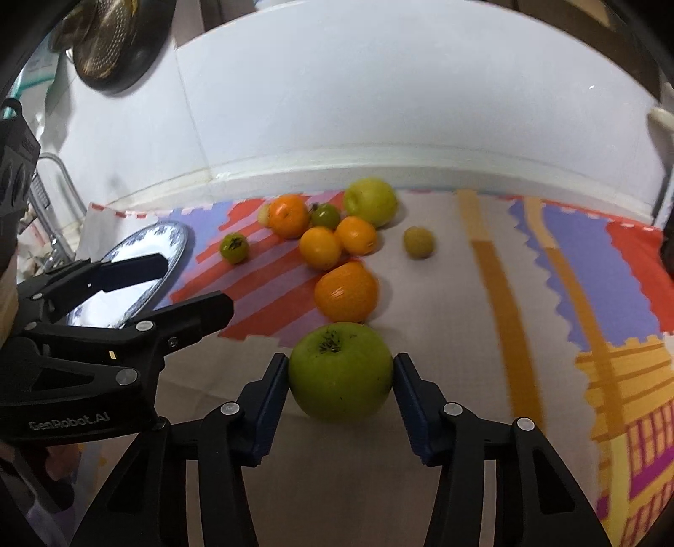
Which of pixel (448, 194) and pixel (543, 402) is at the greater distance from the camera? Pixel (448, 194).
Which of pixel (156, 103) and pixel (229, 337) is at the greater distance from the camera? Pixel (156, 103).
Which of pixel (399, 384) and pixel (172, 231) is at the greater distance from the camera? Pixel (172, 231).
